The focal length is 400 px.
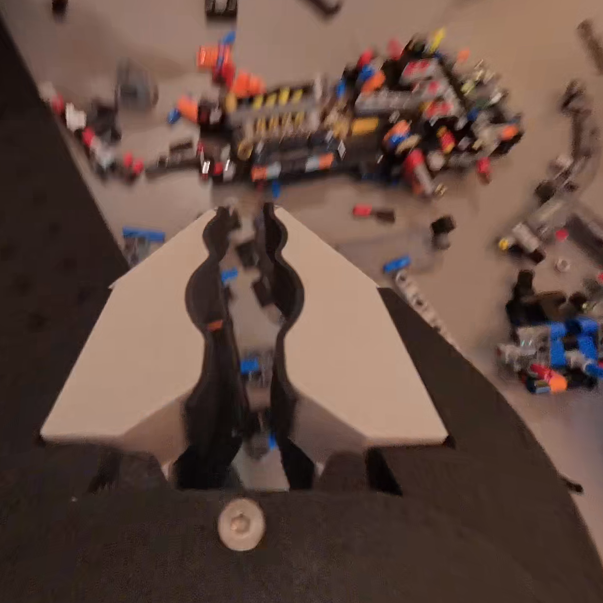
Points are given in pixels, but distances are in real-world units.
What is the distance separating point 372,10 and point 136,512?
13.93 inches

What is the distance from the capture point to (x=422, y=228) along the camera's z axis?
0.255 meters

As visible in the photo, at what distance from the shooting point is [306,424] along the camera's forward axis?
7.5 centimetres

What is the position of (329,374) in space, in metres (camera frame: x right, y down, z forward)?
(0.004, 0.013, 0.077)

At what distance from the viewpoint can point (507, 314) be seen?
252 millimetres

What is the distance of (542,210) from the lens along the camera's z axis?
0.255 m

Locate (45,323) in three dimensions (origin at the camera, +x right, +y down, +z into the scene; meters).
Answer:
(-0.126, 0.010, 0.181)

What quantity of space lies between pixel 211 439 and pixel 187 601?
15.3 cm

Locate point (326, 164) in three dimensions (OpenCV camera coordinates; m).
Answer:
(0.013, -0.083, 0.232)

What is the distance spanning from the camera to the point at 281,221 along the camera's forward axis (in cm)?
11.9

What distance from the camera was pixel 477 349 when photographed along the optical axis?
9.60 inches

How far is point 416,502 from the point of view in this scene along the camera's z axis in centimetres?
5.9

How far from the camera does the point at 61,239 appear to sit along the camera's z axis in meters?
0.190

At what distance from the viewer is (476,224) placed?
26.2 centimetres
